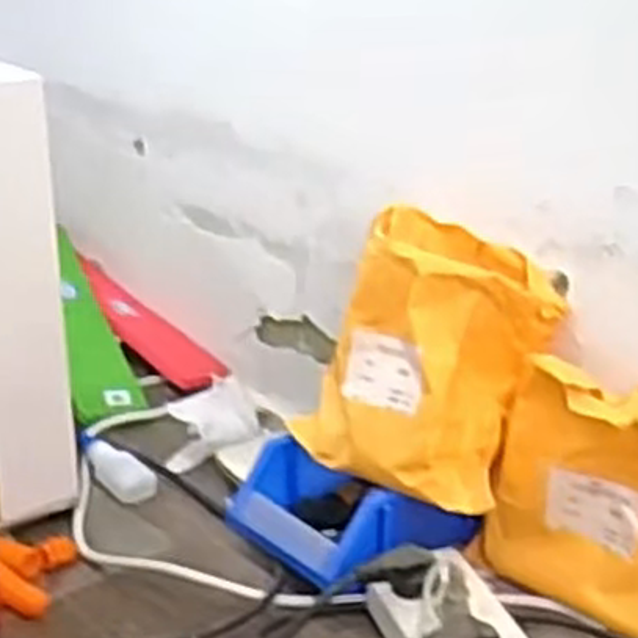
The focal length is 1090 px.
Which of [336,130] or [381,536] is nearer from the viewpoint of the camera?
[381,536]

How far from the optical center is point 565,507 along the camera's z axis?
0.735m

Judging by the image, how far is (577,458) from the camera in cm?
72.4

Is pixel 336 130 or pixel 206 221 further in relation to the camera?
pixel 206 221

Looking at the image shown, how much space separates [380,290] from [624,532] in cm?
23.4

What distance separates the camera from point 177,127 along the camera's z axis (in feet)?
3.528

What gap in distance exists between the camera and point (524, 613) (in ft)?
2.482

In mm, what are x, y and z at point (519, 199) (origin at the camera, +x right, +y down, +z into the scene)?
(142, -84, 766)

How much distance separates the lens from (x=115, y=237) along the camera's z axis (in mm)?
1221

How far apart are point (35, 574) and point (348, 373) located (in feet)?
0.878

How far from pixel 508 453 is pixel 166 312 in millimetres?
517

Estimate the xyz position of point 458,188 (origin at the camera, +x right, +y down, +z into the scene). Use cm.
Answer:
(10.3, -9.6, 80.4)

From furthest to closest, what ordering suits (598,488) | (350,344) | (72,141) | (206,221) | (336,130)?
(72,141) > (206,221) > (336,130) > (350,344) > (598,488)

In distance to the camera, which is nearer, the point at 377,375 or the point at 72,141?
the point at 377,375

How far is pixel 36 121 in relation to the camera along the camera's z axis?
2.439 ft

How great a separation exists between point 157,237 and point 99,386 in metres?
0.192

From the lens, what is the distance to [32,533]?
2.760ft

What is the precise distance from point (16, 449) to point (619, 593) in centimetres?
43.8

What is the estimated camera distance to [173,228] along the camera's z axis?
112.2cm

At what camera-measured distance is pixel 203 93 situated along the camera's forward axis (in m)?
1.022

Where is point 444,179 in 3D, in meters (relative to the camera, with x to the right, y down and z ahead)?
(0.094, -0.104, 0.811)

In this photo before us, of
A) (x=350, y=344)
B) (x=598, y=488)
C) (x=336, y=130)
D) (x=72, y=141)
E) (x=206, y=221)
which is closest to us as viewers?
(x=598, y=488)

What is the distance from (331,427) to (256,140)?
0.283 meters
